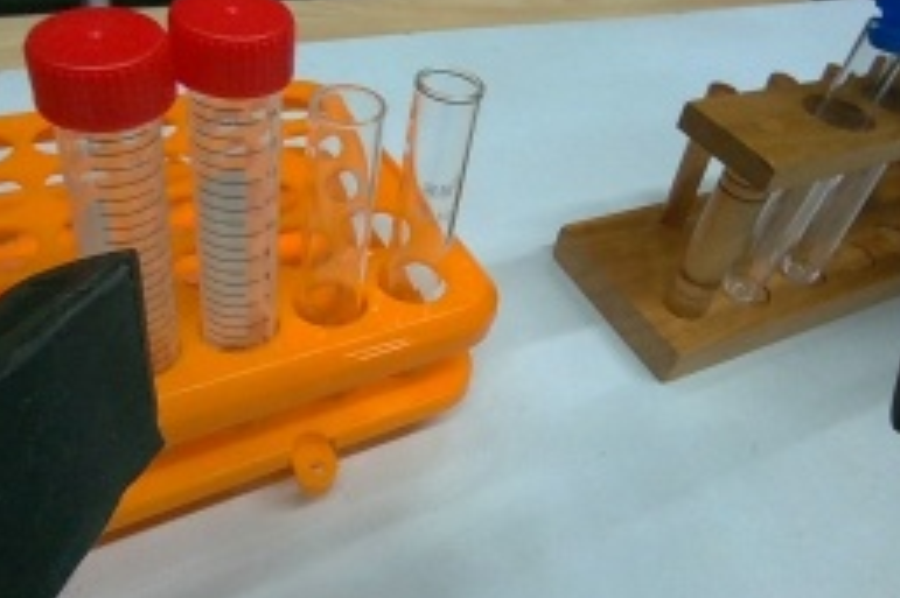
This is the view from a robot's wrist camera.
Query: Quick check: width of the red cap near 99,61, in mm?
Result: My estimate is 20 mm.
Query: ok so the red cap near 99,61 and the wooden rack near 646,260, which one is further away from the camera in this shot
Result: I think the wooden rack.
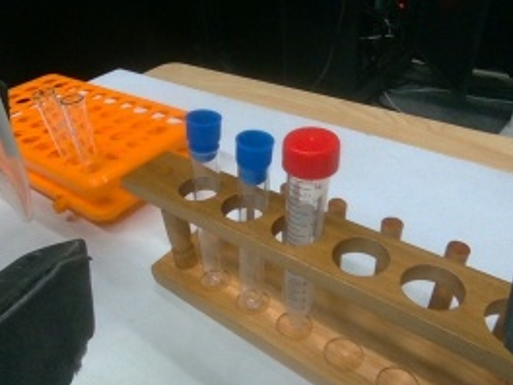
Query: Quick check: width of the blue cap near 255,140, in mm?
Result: My estimate is 15 mm.
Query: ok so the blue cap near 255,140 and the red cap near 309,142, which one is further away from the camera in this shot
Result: I think the blue cap.
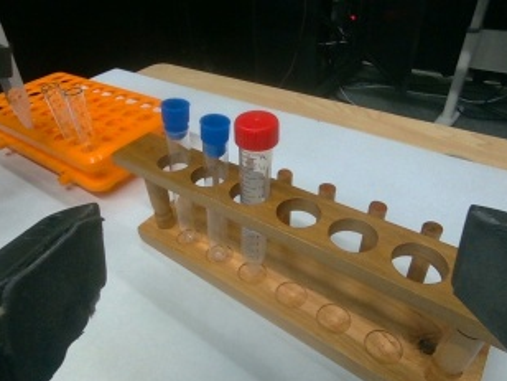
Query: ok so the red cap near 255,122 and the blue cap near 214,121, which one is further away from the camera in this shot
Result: I think the blue cap.
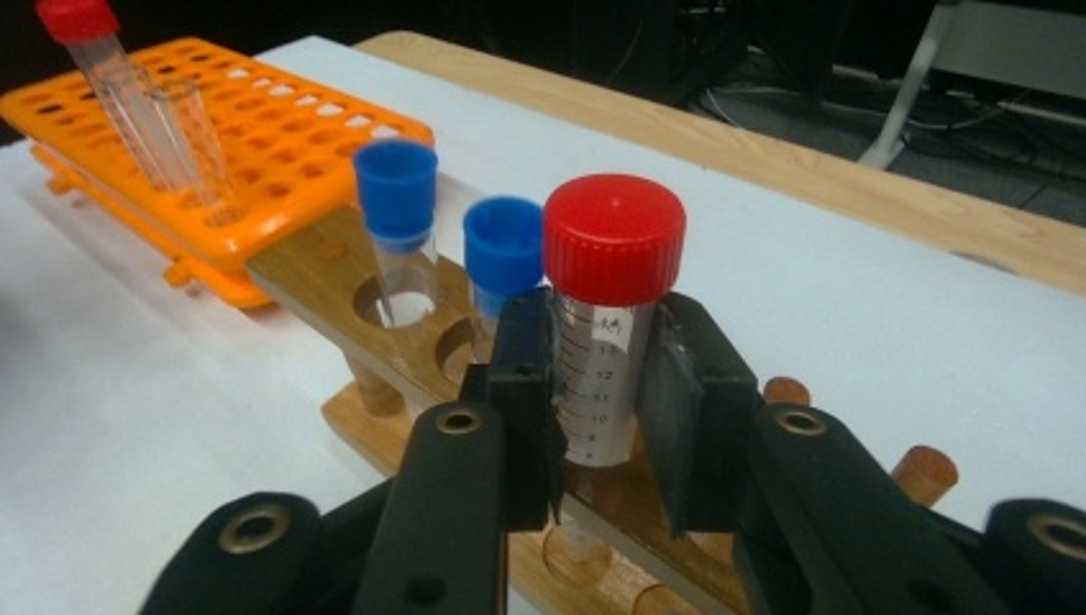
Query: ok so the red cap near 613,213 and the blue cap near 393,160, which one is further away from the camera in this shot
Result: I think the blue cap.
